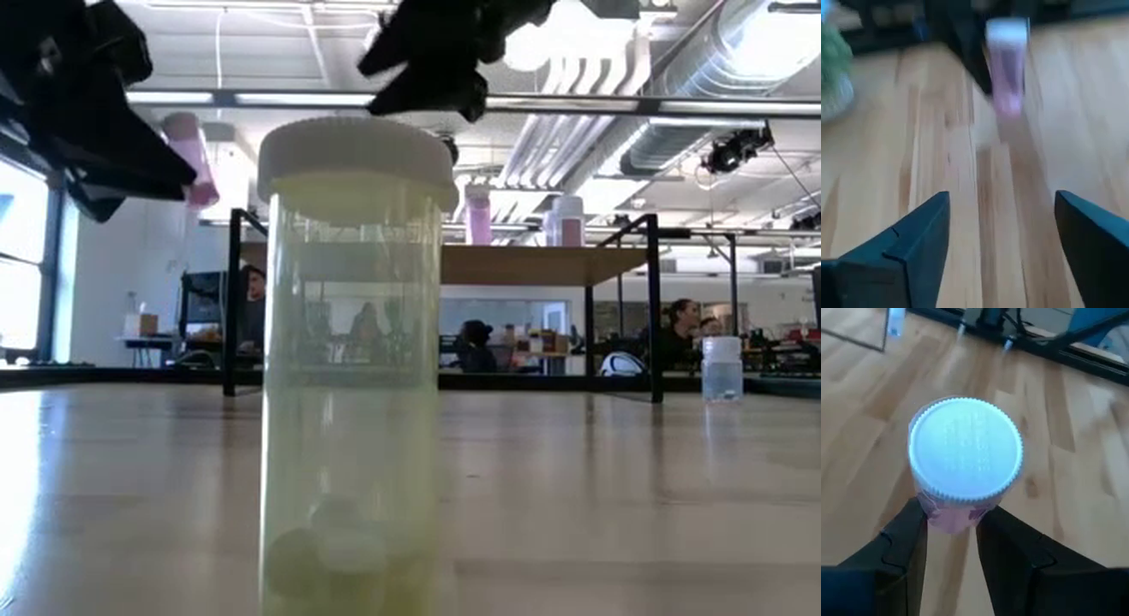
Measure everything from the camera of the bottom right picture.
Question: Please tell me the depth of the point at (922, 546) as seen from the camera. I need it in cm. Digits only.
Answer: 7.8

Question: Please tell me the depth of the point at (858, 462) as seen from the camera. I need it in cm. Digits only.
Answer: 28.7

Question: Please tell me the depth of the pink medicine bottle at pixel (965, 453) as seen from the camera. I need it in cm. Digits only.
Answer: 6.7

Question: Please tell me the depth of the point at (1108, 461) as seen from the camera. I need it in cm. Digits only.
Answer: 44.0

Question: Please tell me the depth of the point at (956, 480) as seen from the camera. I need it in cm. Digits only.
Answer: 6.4

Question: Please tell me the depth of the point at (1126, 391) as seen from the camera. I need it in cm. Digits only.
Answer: 64.5

